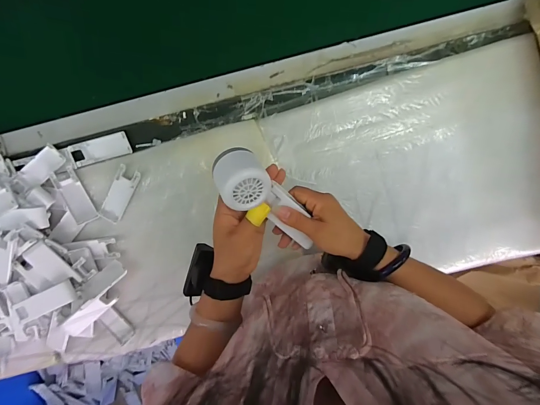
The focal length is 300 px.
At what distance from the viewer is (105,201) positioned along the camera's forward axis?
55.1 cm

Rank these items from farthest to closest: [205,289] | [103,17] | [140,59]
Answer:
[140,59] → [103,17] → [205,289]

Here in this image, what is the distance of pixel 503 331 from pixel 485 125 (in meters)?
0.342

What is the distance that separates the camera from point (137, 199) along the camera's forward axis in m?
0.552

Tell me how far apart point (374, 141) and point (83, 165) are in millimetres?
527

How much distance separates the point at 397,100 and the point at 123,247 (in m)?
0.559

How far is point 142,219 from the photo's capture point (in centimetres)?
55.8

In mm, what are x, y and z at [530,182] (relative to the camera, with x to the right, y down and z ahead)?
(451, -34, 523)

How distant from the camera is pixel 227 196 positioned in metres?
0.327

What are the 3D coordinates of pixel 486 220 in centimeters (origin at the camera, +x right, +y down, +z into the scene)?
(39.1, 3.2, 54.7)

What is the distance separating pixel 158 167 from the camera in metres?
0.549

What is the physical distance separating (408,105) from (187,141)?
0.390 m

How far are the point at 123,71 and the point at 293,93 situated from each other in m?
0.433

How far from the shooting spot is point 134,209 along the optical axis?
1.816ft

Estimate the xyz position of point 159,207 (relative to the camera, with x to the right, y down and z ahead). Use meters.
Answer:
(-0.204, 0.009, 0.558)

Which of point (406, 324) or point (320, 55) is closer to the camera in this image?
point (406, 324)

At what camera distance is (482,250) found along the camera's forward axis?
0.552 metres

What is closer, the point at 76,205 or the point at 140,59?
the point at 76,205

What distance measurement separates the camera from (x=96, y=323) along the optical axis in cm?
57.1

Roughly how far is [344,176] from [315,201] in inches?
7.36

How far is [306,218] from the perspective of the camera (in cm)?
37.3

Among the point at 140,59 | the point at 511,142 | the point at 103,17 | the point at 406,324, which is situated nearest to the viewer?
the point at 406,324
